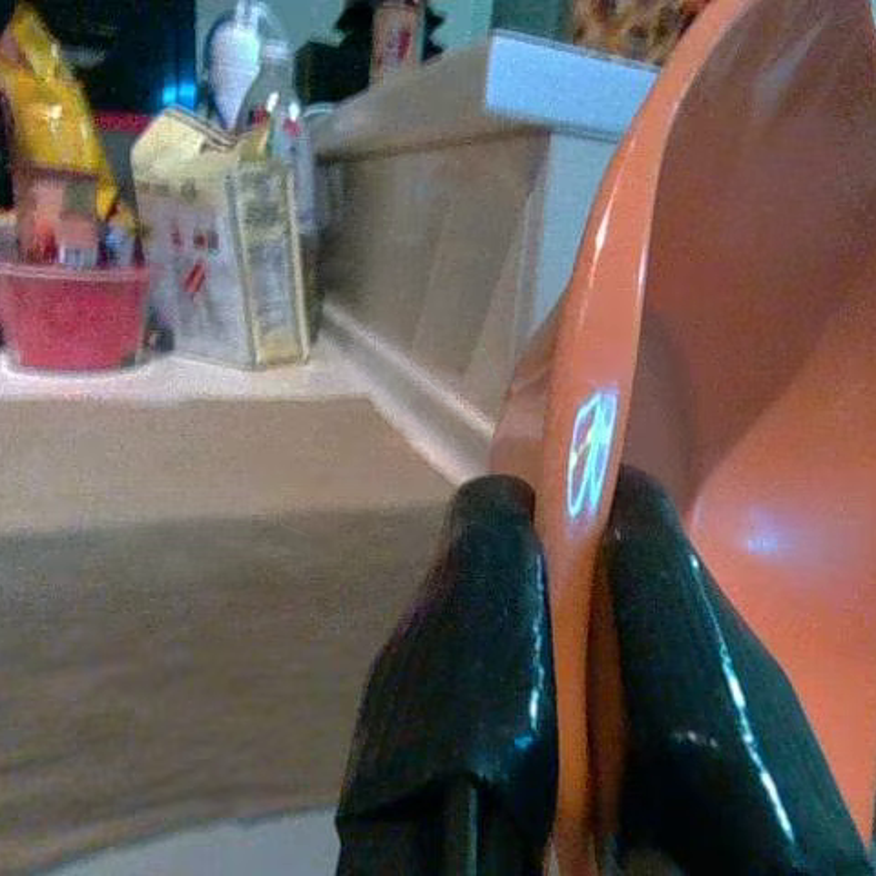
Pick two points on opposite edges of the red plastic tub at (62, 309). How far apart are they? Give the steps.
Physical size ≈ 8.3 cm
Edge pixels: (60, 369), (65, 269)
Size in the image = sqrt((65 - 60)^2 + (369 - 269)^2) = 100 px
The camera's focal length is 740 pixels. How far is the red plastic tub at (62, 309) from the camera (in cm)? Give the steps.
Depth = focal length * physical size / size in the image = 740 * 8.3 / 100 = 61.4 cm
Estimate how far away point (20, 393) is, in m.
0.540
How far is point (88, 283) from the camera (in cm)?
59.7
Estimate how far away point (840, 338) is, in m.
0.214
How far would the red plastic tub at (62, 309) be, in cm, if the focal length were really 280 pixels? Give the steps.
Depth = focal length * physical size / size in the image = 280 * 8.3 / 100 = 23.2 cm
